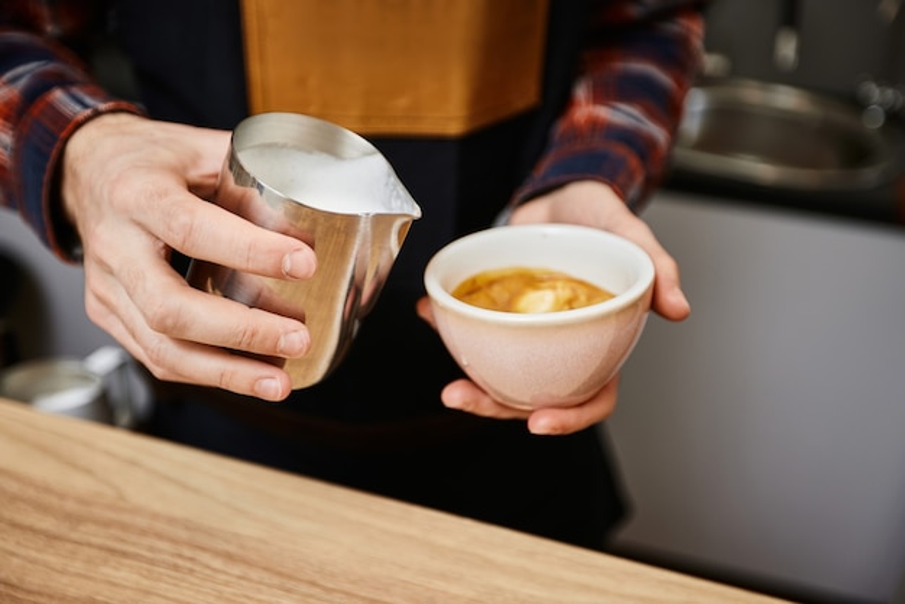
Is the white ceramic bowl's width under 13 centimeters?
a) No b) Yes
b)

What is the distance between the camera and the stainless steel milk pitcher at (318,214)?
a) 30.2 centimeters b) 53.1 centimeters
b)

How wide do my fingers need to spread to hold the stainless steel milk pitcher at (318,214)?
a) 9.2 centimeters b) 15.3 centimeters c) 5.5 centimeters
a)

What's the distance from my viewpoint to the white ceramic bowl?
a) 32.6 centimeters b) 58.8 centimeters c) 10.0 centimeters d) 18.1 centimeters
b)

